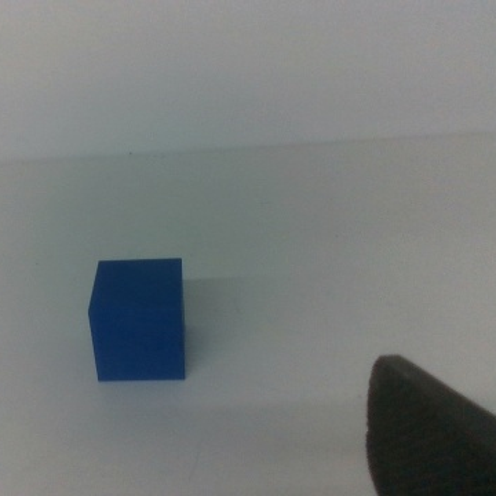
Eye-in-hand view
Operator: Would you mind estimating how wide the blue cube at x=137, y=309 is? Tell me briefly.
Robot: Looks like 4.9 cm.
